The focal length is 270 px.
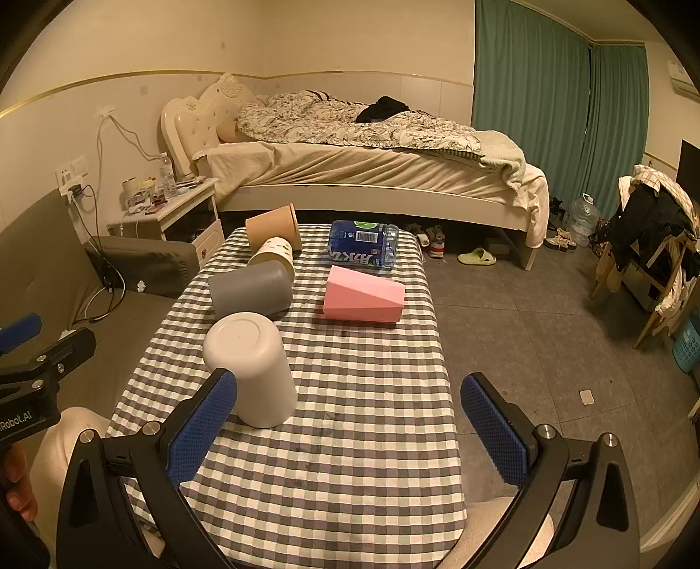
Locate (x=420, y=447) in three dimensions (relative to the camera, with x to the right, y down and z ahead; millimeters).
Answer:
(67, 147, 223)

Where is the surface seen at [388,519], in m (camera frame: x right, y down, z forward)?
(0.032, 0.192, 0.168)

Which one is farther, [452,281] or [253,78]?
[253,78]

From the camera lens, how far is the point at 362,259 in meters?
0.44

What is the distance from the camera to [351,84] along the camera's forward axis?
2.02 metres

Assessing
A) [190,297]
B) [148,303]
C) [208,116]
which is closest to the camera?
[190,297]

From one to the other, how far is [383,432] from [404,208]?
1.19 meters

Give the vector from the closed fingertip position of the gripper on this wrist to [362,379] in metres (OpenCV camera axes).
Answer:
(0.012, 0.057, 0.156)

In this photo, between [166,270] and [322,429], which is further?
[166,270]

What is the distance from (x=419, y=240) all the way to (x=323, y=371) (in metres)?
1.25

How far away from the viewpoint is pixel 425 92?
1984 millimetres

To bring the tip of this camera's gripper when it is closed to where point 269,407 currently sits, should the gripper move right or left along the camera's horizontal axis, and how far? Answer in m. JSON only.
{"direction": "left", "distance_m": 0.072}

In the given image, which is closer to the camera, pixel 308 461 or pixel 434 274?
pixel 308 461

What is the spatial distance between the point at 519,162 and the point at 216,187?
156.6cm

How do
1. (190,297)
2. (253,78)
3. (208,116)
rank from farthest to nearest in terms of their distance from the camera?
(253,78), (208,116), (190,297)

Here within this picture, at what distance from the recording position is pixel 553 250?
1.64 m

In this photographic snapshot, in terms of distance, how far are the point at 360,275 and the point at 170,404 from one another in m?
0.28

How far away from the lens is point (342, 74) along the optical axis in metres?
1.95

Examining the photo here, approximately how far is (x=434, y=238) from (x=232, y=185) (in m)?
1.13

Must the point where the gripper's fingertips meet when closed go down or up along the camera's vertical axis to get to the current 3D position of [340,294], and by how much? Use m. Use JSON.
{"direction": "up", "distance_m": 0.036}

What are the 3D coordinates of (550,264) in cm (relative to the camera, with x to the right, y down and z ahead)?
(137.6, -20.3, 147.9)

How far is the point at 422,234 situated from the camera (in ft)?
4.66

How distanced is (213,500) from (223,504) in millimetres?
11

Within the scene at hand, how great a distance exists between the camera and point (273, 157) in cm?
119.4

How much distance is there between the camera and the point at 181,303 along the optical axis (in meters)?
0.37

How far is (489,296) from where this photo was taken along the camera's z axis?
3.961 ft

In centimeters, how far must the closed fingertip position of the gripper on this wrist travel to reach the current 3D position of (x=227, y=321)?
13.3
